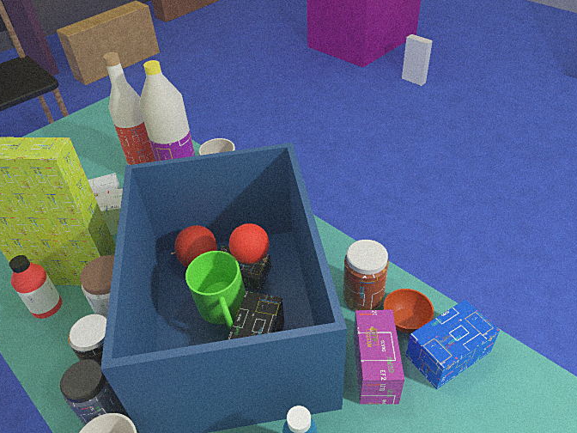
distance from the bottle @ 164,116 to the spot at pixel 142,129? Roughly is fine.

15 cm.

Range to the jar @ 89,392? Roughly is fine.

65 cm.

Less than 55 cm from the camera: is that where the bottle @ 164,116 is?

No.

